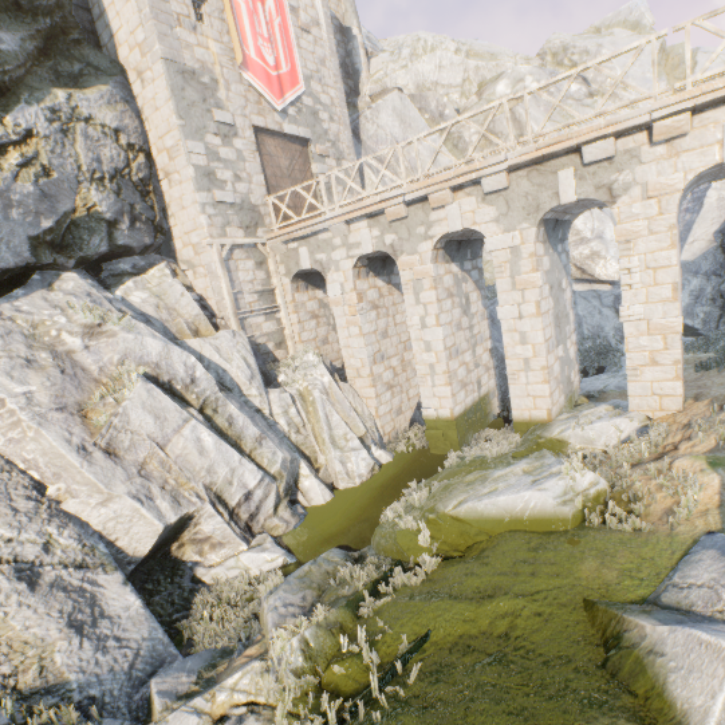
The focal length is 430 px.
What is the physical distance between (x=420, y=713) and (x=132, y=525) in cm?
697

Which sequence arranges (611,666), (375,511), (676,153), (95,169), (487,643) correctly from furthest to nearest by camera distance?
1. (95,169)
2. (375,511)
3. (676,153)
4. (487,643)
5. (611,666)

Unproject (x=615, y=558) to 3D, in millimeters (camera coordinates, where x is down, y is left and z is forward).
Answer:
(2994, -3880, 6188)

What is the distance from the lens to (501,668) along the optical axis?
5.08 meters

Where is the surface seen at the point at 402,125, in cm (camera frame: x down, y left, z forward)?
(-1331, -236, 2478)

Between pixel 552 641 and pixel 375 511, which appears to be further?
pixel 375 511

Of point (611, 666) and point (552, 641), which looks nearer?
point (611, 666)

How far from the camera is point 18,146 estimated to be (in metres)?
11.0

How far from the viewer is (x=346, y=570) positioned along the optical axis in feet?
28.1

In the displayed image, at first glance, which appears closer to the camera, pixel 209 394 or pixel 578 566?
pixel 578 566

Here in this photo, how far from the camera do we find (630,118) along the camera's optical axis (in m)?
8.89

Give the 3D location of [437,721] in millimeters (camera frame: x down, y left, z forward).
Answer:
(4014, -845, 4550)

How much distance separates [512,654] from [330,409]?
985 cm

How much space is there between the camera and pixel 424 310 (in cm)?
1321

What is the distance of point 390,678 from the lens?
5.69m

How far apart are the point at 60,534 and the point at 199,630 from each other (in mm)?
3240

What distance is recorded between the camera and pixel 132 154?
14.3m

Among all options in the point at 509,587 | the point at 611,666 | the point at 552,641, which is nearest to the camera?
the point at 611,666

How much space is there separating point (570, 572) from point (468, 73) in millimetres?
30354

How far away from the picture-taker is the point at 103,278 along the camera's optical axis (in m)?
13.9

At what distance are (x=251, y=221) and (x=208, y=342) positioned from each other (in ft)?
17.2

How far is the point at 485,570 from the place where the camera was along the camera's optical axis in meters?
6.73

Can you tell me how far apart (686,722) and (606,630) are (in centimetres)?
135
